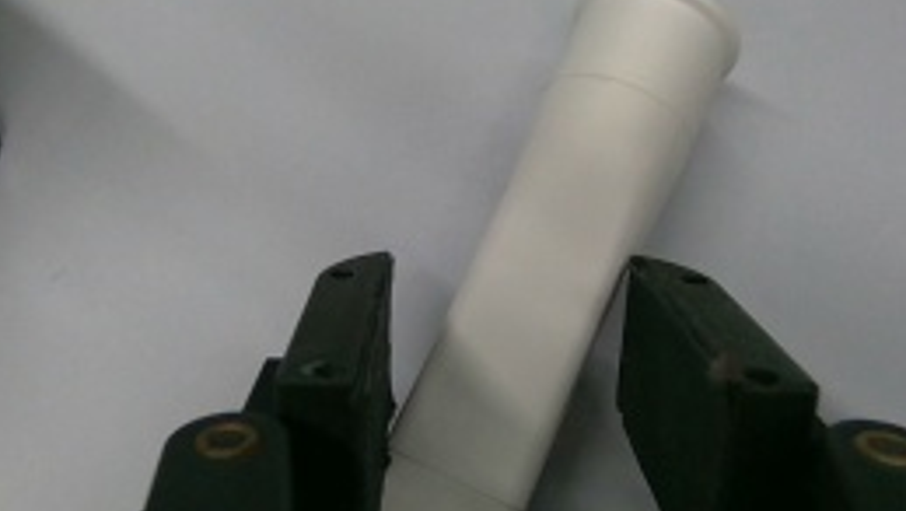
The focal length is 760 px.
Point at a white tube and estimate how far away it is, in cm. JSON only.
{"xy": [568, 243], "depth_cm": 8.7}
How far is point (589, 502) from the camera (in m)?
0.112
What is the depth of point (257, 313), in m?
0.125
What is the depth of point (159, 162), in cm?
13.6
